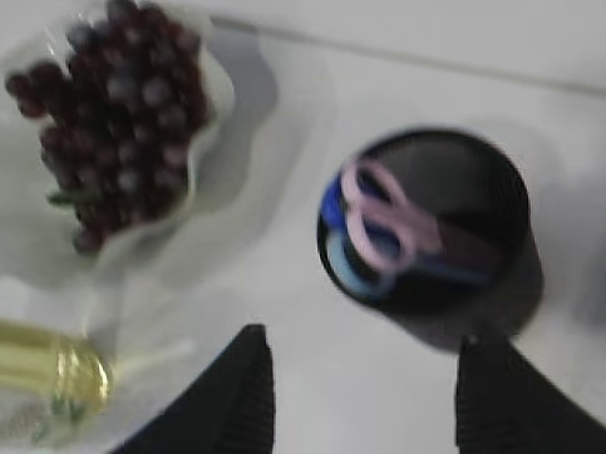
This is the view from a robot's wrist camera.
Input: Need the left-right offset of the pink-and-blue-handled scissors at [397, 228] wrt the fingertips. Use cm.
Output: Right: 1.6 centimetres
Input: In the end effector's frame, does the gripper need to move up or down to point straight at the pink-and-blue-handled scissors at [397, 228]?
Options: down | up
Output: down
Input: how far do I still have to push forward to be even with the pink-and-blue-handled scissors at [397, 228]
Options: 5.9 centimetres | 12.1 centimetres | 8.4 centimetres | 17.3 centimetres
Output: 12.1 centimetres
